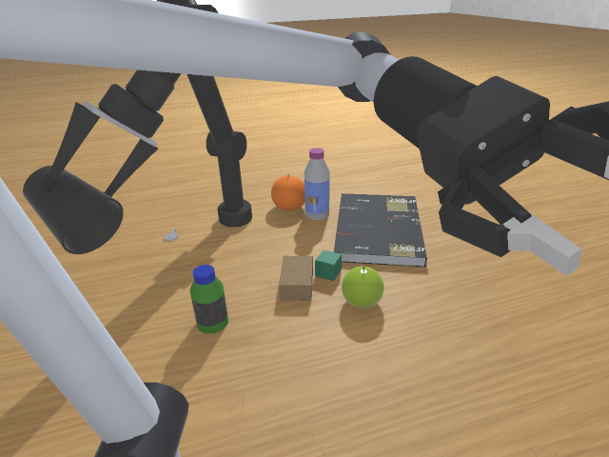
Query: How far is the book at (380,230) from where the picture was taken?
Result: around 0.822 metres
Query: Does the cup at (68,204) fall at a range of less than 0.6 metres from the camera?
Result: yes
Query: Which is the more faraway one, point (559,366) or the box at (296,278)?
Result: the box at (296,278)
